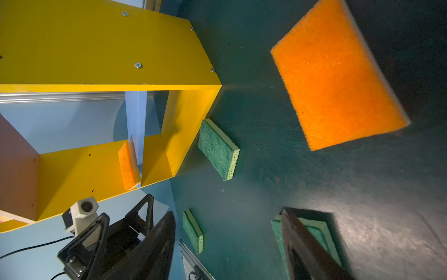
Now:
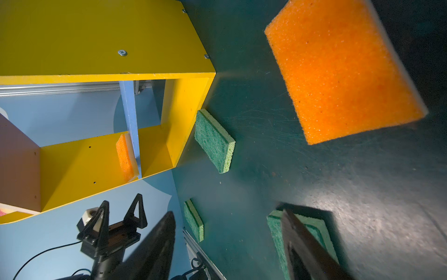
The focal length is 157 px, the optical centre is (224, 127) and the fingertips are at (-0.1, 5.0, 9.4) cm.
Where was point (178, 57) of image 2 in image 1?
[187, 70]
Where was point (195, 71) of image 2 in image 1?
[203, 84]
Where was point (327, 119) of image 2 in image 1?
[327, 128]
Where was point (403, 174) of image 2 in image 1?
[393, 175]
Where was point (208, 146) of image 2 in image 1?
[213, 154]
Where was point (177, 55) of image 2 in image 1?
[187, 69]
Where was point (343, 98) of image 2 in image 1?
[340, 110]
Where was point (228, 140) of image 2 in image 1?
[233, 148]
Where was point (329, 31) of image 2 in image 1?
[327, 54]
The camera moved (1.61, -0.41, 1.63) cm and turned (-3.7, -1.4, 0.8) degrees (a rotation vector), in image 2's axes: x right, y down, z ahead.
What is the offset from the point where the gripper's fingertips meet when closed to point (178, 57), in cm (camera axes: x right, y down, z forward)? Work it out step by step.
Same point in image 1: (187, 70)
Lens distortion: small, but non-square pixels can throw off triangulation
Depth by eye: about 26.1 cm
Right of the camera: about -7.8 cm
Down from the camera: about -10.9 cm
From the fingertips = (right, down, depth) - fingertips = (-7.8, -10.9, 26.1) - (-0.1, 5.0, 9.4) = (-7.7, -15.9, 16.7) cm
Would the fingertips close on that exact spot? no
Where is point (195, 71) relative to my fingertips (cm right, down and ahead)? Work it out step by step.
Same point in image 1: (203, 84)
Lens distortion: small
With the camera's turn undone = (203, 84) rotated by (3.7, 1.4, -0.8) degrees = (206, 73)
Shift in x = 206 - 195 = 11 px
Pixels from centre = 206 - 224 = -18 px
Depth = (focal length * move right - pixels from centre * move ahead) / shift = (157 * 1.61 - (-18) * 1.63) / 11 = (252.77 - (-29.34)) / 11 = 282.11 / 11 = 25.6 cm
Right of the camera: about -4.8 cm
Down from the camera: about -8.5 cm
From the fingertips = (right, down, depth) - fingertips = (-4.8, -8.5, 25.6) - (-0.1, 5.0, 9.4) = (-4.7, -13.5, 16.2) cm
Would the fingertips close on that exact spot? no
